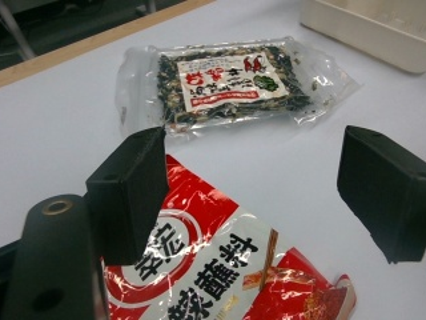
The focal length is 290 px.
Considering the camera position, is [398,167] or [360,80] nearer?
[398,167]

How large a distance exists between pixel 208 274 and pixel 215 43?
0.338m

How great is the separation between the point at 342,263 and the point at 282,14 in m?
0.436

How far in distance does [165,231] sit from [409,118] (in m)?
0.305

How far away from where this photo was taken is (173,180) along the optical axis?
10.94 inches

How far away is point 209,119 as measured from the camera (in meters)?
0.311

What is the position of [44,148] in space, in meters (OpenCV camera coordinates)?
(-0.173, -0.012, 0.312)

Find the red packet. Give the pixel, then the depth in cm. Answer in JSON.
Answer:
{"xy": [220, 274], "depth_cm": 21.7}

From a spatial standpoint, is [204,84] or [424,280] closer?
[424,280]

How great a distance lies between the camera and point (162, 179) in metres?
0.104

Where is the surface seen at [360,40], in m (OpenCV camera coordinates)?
(0.212, -0.172, 0.399)

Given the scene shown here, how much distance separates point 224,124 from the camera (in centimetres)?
30.9

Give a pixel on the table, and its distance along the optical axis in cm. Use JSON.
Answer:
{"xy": [293, 168], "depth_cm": 28.4}

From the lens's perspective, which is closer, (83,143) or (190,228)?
(190,228)

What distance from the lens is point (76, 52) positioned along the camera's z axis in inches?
17.78

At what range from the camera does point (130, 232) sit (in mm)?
78

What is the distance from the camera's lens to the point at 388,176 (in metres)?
0.078

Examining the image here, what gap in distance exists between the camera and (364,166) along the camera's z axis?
3.47 inches

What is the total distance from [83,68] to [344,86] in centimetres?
33.8
